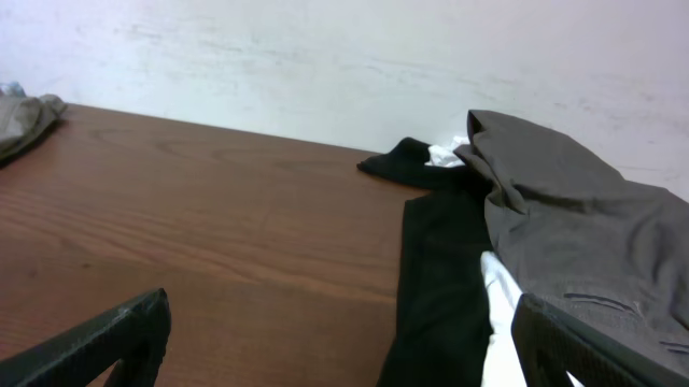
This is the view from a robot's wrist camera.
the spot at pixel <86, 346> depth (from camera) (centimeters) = 6.6
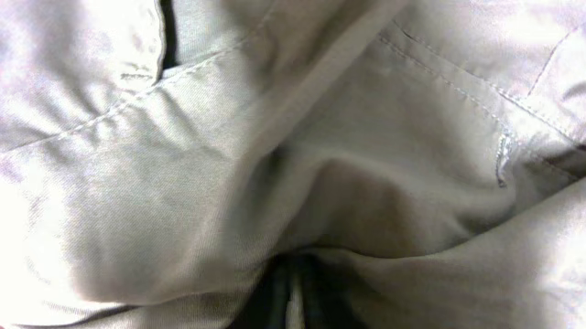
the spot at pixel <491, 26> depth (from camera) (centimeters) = 11.8
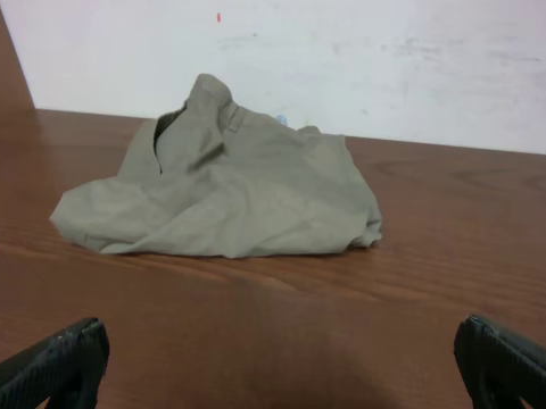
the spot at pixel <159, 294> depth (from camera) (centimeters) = 31.8
